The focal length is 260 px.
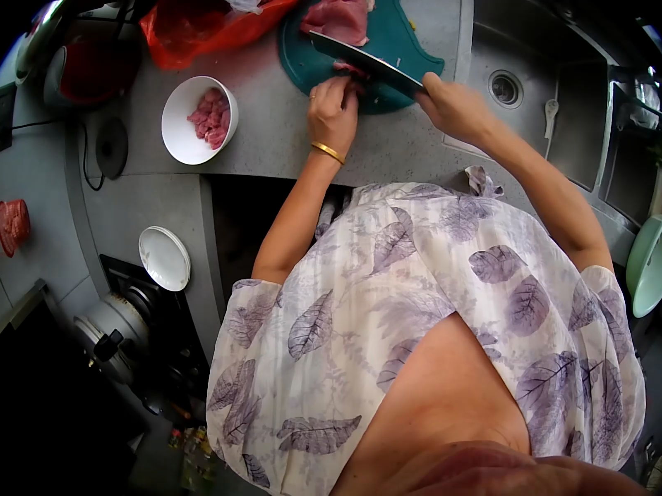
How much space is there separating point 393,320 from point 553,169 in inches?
10.43

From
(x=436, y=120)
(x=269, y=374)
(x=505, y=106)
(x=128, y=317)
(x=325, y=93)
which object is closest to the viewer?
(x=269, y=374)

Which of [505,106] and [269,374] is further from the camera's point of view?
[505,106]

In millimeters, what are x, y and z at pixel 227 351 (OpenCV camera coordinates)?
(-95, 91, 204)

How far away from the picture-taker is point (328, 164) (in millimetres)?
343

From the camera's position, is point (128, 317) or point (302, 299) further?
point (128, 317)

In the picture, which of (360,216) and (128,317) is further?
(128,317)

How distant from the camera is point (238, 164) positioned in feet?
1.456

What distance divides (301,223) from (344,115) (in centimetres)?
16.3

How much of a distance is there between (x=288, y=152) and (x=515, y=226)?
36.8 cm

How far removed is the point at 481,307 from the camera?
0.148 meters

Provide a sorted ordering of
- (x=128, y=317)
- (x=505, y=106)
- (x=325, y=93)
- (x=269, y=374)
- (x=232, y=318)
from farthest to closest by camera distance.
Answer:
1. (x=128, y=317)
2. (x=505, y=106)
3. (x=325, y=93)
4. (x=232, y=318)
5. (x=269, y=374)

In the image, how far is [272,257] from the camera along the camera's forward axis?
13.85 inches

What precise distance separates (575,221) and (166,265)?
80.5 centimetres

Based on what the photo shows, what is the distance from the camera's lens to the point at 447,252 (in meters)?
0.180

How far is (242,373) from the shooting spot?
0.595 feet

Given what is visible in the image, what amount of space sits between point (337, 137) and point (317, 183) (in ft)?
0.233

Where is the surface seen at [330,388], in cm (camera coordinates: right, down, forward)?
(-0.1, 8.9, 14.6)

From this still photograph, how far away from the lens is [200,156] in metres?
0.395

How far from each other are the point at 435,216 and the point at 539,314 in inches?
4.89

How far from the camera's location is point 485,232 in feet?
0.632

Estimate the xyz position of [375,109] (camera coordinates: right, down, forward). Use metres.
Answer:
(0.069, -0.223, 0.364)

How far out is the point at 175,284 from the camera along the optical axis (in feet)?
1.845
